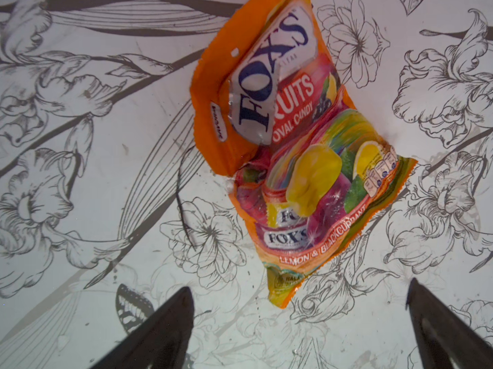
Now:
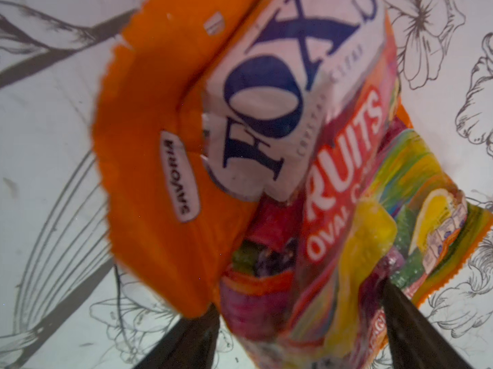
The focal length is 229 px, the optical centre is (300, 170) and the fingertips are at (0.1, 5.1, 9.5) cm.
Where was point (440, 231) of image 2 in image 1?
[377, 169]
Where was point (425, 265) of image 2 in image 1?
[367, 189]
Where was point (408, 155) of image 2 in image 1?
[349, 121]
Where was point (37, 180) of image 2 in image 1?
[138, 145]
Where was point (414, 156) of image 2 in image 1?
[353, 122]
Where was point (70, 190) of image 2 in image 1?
[154, 151]
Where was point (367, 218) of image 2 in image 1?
[321, 153]
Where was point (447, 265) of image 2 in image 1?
[390, 197]
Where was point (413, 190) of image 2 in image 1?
[351, 140]
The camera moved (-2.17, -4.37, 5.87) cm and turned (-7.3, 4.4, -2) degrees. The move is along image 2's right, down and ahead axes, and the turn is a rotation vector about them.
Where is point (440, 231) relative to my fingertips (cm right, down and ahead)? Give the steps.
Match in image 1: (377, 169)
Lens distortion: small
With the camera's turn undone = (377, 169) rotated by (7.3, -4.4, 2) degrees = (359, 142)
Shift in y = 142 - 231 = -89 px
Pixels from centre = 142 - 170 = -28 px
Depth = (focal length * move down - pixels from centre * move ahead) / shift = (229 * (-4.37) - (-28) * 5.87) / (-89) = (-1000.73 - (-164.36)) / (-89) = -836.37 / (-89) = 9.4 cm
Right of the camera: about 5.7 cm
Down from the camera: about 2.3 cm
From the fingertips = (right, down, depth) - fingertips = (5.7, 2.3, 9.4) - (0.1, 5.1, 9.5) = (5.6, -2.8, -0.1) cm
Between the fingers? no
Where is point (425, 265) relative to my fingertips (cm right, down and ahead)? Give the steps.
Match in image 1: (367, 189)
Lens distortion: small
With the camera's turn undone = (367, 189) rotated by (7.3, -4.4, 2) degrees = (348, 162)
Shift in y = 162 - 265 = -103 px
Pixels from centre = 162 - 170 = -8 px
Depth = (focal length * move down - pixels from centre * move ahead) / shift = (229 * (-4.37) - (-8) * 5.87) / (-103) = (-1000.73 - (-46.96)) / (-103) = -953.77 / (-103) = 9.3 cm
Right of the camera: about 5.0 cm
Down from the camera: about 3.6 cm
From the fingertips = (right, down, depth) - fingertips = (5.0, 3.6, 9.3) - (0.1, 5.1, 9.5) = (4.9, -1.5, -0.2) cm
Between the fingers? maybe
